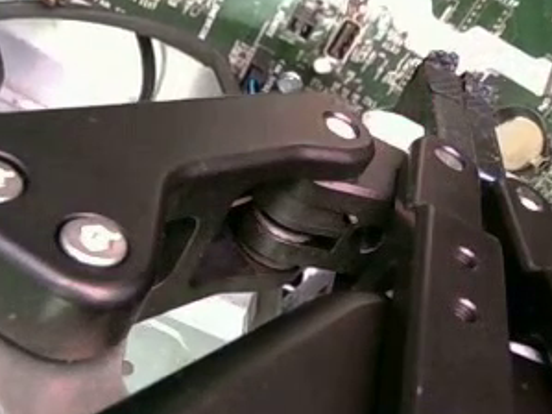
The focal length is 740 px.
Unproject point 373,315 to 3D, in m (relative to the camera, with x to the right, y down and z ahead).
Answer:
(0.012, 0.013, 0.086)

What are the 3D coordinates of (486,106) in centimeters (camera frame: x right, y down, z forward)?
(4.5, -2.1, 15.2)

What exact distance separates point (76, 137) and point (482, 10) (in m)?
0.157

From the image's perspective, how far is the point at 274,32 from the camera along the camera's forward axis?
0.739 feet

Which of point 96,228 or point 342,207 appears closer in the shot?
point 96,228

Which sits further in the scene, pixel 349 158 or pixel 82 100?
pixel 82 100

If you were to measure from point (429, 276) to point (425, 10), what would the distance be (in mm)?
145

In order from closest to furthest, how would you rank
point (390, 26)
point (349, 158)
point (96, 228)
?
1. point (96, 228)
2. point (349, 158)
3. point (390, 26)

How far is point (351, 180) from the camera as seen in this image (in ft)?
0.370

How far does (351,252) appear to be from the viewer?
0.115m

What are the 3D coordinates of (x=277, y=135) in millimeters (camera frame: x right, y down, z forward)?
(0, -10, 105)

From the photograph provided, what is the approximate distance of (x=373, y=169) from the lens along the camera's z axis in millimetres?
119

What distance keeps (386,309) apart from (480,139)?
0.198 feet

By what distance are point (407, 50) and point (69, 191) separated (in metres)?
0.162

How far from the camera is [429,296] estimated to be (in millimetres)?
82

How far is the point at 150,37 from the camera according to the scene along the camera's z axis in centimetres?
22.6

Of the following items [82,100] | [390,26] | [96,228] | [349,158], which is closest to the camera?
[96,228]

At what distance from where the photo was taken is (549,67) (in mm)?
215

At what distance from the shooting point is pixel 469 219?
104 millimetres

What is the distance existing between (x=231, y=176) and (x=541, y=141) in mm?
158

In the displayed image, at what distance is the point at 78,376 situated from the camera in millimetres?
74

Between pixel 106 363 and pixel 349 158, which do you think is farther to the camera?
pixel 349 158

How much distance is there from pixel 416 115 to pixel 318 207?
4.6 cm
